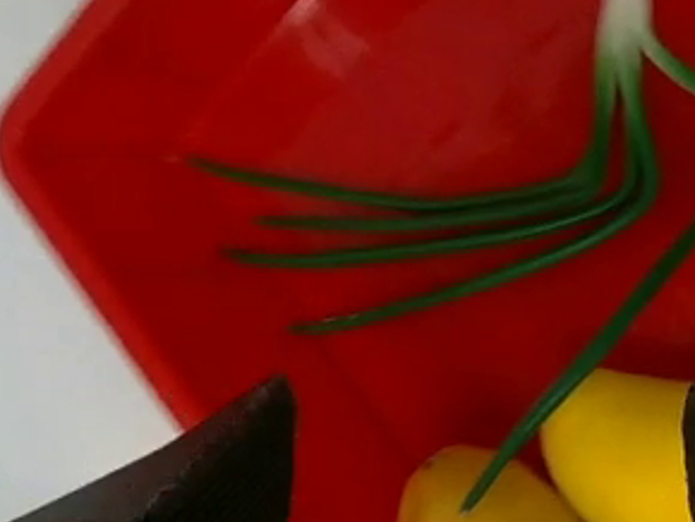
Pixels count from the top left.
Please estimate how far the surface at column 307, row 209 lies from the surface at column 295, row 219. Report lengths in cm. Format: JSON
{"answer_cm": 0.6}
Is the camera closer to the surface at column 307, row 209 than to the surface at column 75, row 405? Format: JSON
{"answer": true}
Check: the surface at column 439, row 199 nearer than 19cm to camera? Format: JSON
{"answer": false}
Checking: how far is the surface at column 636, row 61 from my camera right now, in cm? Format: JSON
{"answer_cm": 33.1}
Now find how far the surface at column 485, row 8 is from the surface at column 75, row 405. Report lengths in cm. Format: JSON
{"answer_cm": 27.8}
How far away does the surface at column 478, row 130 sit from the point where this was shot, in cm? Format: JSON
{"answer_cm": 36.7}
